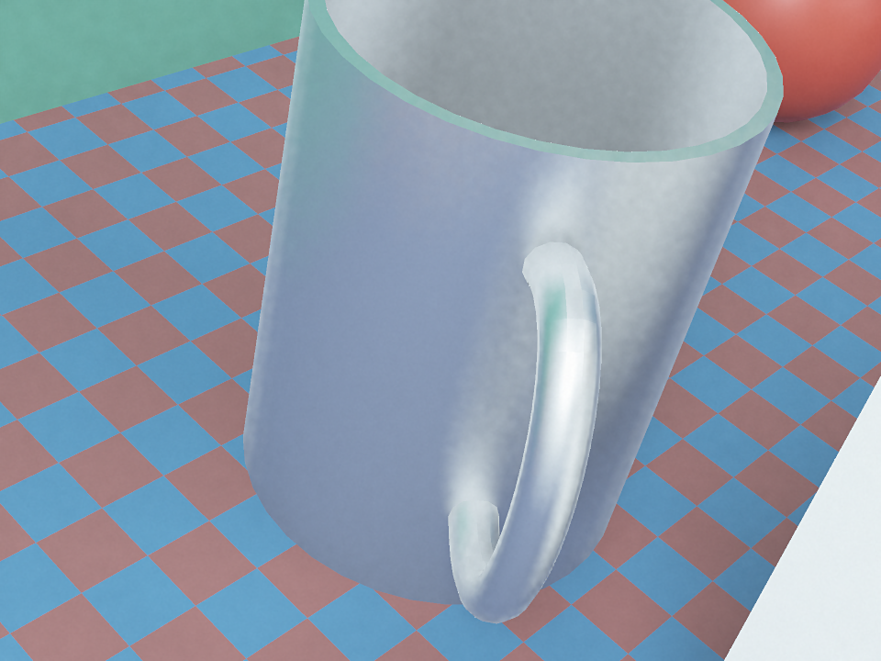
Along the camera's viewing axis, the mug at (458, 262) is 22 cm out.
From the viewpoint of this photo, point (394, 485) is 26 cm away.
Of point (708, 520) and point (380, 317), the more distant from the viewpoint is point (708, 520).
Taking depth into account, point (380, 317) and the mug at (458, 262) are 2 cm apart.
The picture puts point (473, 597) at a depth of 23 cm.
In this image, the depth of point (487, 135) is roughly 21 cm.
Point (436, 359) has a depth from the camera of 24 cm.
